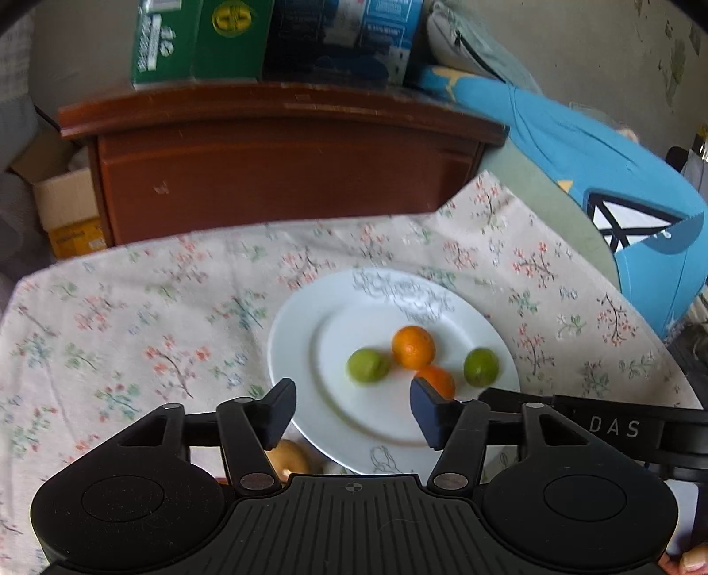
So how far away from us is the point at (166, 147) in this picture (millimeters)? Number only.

230

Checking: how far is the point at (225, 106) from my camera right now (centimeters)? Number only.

21.8

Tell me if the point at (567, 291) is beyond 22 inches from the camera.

No

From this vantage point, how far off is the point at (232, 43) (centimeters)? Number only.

18.4

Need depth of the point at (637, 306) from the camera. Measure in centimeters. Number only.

23.7

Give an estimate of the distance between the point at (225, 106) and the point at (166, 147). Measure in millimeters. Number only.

65

